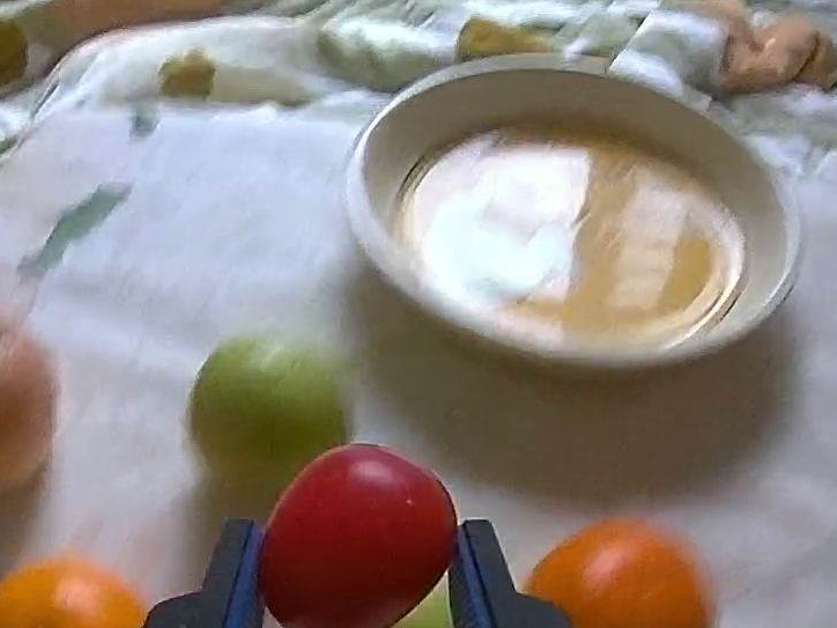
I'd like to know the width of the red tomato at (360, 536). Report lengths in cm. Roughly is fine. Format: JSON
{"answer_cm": 3}
